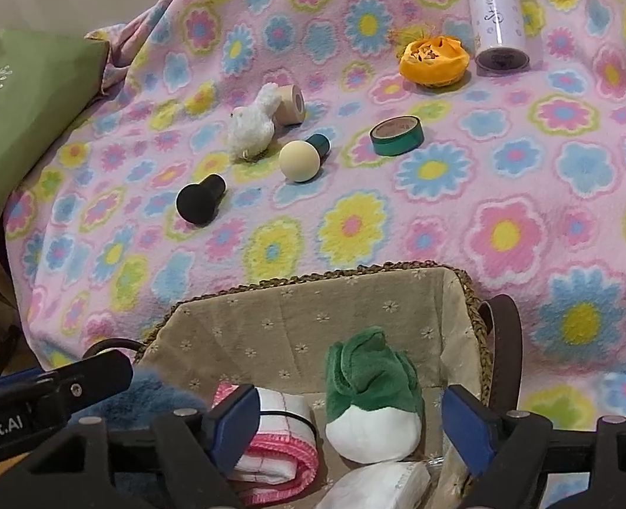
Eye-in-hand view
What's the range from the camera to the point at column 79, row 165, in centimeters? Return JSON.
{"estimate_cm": 58.4}

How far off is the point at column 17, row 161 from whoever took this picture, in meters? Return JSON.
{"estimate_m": 0.518}

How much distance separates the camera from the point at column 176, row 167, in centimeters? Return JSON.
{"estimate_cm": 54.5}

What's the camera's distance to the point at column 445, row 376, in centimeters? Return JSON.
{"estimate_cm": 25.8}

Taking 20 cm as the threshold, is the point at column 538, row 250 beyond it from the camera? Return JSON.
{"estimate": true}

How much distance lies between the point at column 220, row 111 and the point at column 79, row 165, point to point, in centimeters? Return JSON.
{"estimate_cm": 22.8}

